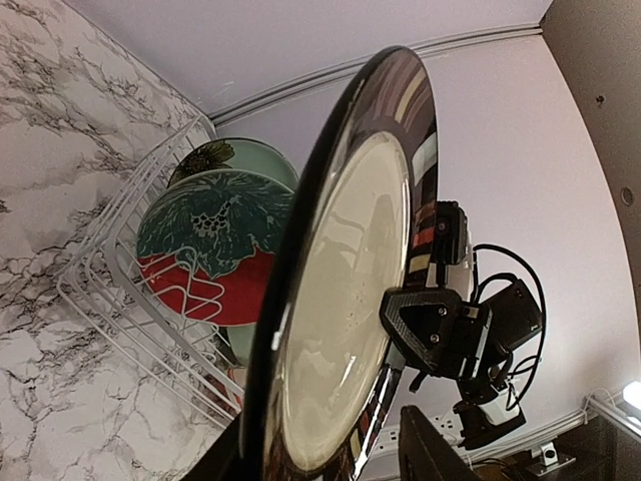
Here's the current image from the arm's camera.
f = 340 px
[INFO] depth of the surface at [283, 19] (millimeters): 537
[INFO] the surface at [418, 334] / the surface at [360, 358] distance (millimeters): 68
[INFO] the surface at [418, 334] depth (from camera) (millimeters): 235
